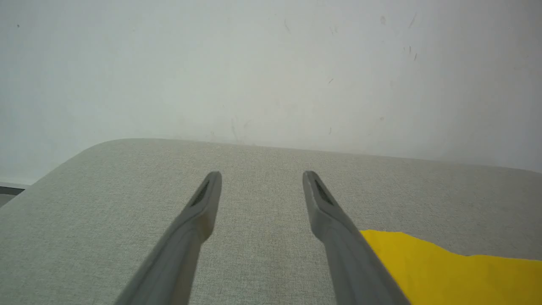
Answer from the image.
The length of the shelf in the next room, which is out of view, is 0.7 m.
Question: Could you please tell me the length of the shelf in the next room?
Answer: 0.7 m

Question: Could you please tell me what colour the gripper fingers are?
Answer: The gripper fingers are grey.

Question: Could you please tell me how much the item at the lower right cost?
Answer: Sorry, the photo can't show its price.

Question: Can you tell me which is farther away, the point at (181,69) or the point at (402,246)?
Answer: The point at (181,69)

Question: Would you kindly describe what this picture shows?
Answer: Two gripper fingers reach over a grey, fabric-like surface with a bright yellow item at the lower right and a pale, scuffed wall behind.

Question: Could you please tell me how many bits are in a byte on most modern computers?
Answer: Eight bits.

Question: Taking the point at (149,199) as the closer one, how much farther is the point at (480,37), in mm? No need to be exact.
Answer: 161 millimetres

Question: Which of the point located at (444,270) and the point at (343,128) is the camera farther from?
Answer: The point at (343,128)

